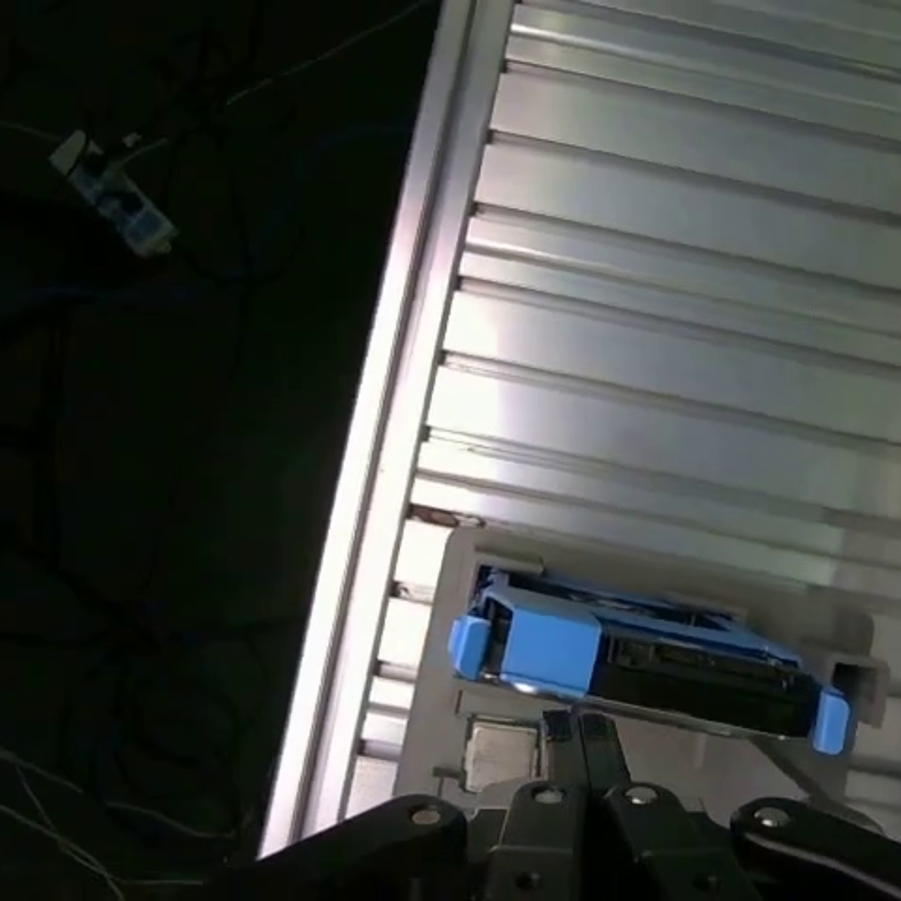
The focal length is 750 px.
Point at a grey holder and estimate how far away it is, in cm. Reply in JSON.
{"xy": [472, 751], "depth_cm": 34.8}
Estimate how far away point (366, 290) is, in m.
1.226
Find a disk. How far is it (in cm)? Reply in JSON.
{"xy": [648, 667], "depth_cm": 21.9}
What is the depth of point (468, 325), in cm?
38.1
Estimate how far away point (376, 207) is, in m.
1.235
